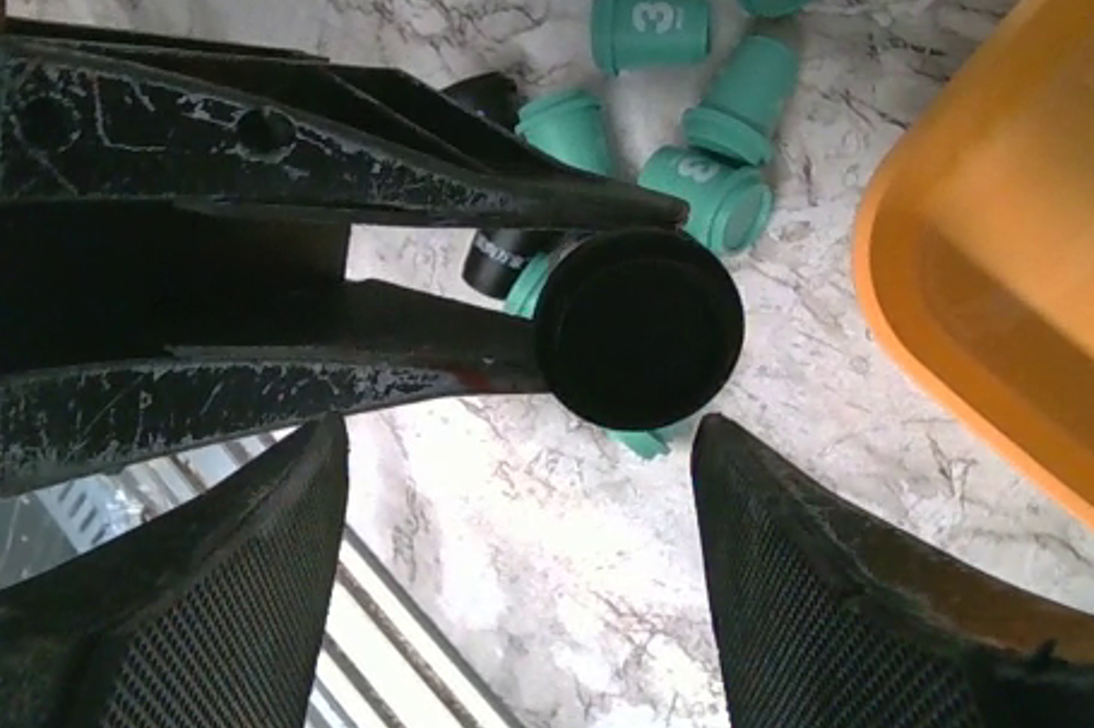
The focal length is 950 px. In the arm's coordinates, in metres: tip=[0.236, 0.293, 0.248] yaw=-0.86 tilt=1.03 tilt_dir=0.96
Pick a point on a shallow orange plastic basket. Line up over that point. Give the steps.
Shallow orange plastic basket: pixel (1075, 236)
Going straight down, the gripper lands at: (756, 435)
Gap right in the picture ≈ 0.112 m
Gap up in the picture ≈ 0.067 m
Picture right, in the arm's axes = (cos(yaw), sin(yaw)) = (cos(-0.86), sin(-0.86)) = (0.652, -0.758)
Picture up, in the arm's axes = (-sin(yaw), cos(yaw)) = (0.758, 0.652)
Move = gap right × picture right + gap up × picture up = 0.112 × (0.652, -0.758) + 0.067 × (0.758, 0.652) = (0.124, -0.041) m
New position = tip + move = (0.236, 0.293) + (0.124, -0.041) = (0.360, 0.252) m
Length of the move = √(0.124² + (-0.041)²) = 0.131 m
Lined up before moving (within 0.02 m)? 0.131 ≥ 0.02, so no
